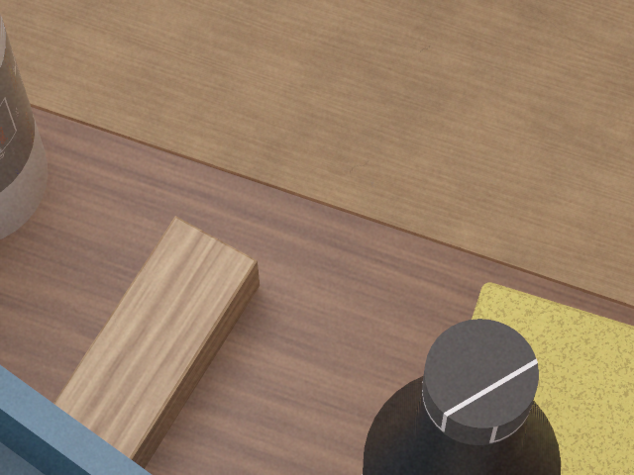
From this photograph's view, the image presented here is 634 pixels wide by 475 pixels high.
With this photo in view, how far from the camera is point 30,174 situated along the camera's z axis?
2.626 ft

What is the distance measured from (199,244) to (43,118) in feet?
0.314

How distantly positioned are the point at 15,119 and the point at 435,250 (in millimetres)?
171

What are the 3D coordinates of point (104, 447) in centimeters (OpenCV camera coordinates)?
(-7.1, 7.0, 71.5)

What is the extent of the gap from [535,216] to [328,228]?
2.180 ft

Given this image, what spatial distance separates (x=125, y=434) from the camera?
2.506ft

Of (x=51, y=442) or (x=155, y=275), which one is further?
(x=155, y=275)

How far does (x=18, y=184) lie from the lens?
79.4cm

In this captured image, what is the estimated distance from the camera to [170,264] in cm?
78.7

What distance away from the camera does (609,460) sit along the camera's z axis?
2.506 feet

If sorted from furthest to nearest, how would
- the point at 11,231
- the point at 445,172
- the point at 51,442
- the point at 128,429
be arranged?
the point at 445,172
the point at 11,231
the point at 128,429
the point at 51,442

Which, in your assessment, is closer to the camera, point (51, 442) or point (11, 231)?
point (51, 442)

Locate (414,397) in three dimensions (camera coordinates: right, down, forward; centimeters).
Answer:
(2.8, 4.7, 62.4)

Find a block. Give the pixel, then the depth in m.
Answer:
[159, 339], 0.776 m

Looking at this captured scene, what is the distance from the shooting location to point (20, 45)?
1.520 meters

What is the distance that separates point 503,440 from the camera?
0.575 m

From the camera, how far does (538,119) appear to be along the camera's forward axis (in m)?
1.496

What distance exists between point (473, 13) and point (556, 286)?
0.735 meters
